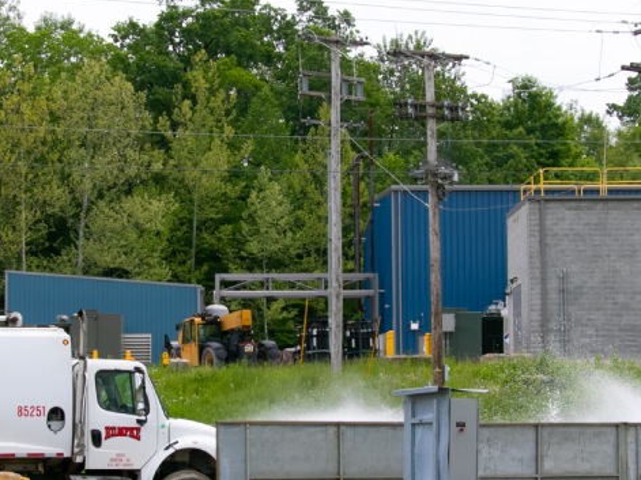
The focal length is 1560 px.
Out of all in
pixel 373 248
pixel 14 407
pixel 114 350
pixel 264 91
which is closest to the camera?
pixel 14 407

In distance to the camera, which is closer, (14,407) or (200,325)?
(14,407)

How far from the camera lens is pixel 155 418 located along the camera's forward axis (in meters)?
22.1

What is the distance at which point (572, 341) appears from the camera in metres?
46.6

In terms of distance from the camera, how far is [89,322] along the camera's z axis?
26.2 metres

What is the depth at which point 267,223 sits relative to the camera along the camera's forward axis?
6765 cm

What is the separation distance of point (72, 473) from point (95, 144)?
46.8m

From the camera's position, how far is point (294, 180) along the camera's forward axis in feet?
243

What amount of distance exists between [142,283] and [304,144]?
2689cm

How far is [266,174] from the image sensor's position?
7057 centimetres

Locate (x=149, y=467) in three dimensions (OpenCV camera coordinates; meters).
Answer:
(-2.39, 3.17, 21.74)

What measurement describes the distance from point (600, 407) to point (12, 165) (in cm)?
3523

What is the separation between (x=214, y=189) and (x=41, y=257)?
8.72 metres

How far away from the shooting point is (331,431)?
21039 millimetres

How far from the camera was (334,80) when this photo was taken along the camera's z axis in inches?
1732

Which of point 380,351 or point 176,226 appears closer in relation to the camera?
point 380,351

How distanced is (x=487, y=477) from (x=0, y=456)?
665 centimetres

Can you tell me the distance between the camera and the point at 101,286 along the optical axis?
5118 centimetres

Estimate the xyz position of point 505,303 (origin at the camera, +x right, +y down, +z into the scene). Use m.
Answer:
(6.25, 2.16, 53.08)

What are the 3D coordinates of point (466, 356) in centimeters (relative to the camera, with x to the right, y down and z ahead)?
(454, 366, 4899)

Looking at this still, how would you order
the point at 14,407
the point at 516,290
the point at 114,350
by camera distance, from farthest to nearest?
the point at 516,290
the point at 114,350
the point at 14,407

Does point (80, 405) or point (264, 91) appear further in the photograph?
point (264, 91)

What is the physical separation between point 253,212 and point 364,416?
31.7 m
